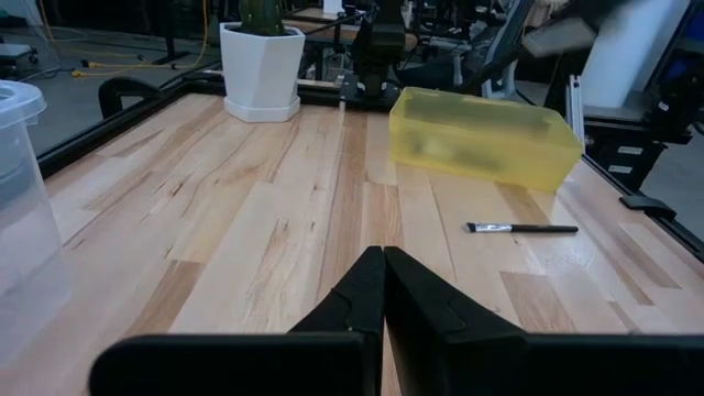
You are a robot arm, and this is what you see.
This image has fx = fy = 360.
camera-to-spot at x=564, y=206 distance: 45.4 cm
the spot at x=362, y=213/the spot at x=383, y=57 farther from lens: the spot at x=383, y=57
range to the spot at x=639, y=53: 327.2 cm
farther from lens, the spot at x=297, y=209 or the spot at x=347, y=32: the spot at x=347, y=32
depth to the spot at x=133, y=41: 470.0 cm
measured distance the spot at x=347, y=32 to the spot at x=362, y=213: 164.6 cm
